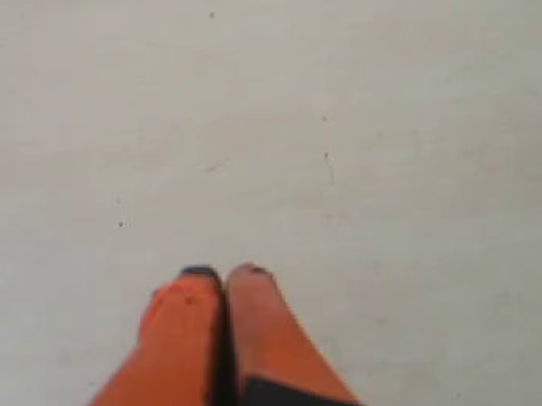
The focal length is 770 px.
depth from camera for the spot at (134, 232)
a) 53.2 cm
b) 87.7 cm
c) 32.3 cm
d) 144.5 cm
c
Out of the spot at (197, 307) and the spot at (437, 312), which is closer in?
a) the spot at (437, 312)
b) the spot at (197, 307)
b
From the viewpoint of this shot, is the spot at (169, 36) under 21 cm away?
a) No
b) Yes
a
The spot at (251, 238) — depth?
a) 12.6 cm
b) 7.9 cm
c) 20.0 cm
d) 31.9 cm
d
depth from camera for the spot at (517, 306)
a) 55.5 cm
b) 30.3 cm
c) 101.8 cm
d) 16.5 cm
b
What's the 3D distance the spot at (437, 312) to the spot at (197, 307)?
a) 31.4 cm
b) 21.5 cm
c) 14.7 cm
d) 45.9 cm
b
